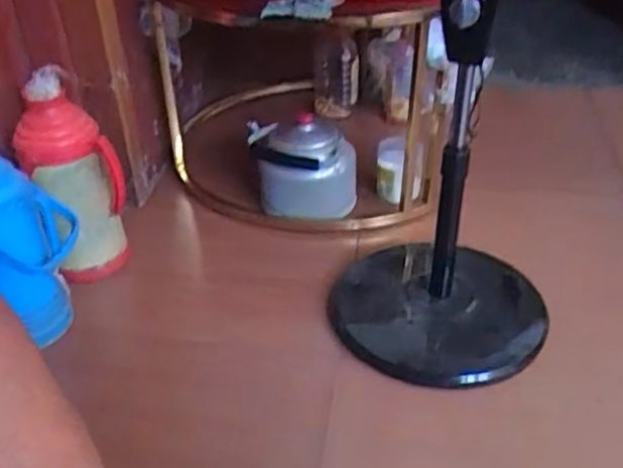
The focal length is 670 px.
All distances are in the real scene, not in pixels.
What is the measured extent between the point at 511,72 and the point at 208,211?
1.12 metres

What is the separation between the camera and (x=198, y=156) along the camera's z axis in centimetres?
147.9

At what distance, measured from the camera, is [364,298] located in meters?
1.20

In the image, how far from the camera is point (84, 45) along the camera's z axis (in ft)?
3.97

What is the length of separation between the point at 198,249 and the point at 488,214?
65.3cm

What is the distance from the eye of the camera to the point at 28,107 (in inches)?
43.95

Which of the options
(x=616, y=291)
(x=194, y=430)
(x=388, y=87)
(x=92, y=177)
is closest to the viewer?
(x=194, y=430)

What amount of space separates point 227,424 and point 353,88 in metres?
1.14

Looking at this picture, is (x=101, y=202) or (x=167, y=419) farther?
(x=101, y=202)

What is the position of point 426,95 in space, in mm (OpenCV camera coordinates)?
(233, -280, 1362)

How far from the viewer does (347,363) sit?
109.0 cm

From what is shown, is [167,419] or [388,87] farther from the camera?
[388,87]

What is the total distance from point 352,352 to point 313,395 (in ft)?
0.34

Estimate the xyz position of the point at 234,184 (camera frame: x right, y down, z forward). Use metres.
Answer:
(-0.164, -0.106, 1.417)

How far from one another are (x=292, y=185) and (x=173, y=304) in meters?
0.37

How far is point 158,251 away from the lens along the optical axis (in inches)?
52.11

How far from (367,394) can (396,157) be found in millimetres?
562

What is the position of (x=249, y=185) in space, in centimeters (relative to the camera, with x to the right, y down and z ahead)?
(-12.9, -10.2, 138.6)

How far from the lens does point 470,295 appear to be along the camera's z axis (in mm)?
1232

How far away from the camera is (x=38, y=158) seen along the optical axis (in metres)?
1.13

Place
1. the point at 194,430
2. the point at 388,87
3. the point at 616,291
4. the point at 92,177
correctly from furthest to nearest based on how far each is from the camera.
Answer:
1. the point at 388,87
2. the point at 616,291
3. the point at 92,177
4. the point at 194,430

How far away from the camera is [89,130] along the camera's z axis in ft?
3.68

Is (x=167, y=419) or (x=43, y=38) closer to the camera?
(x=167, y=419)
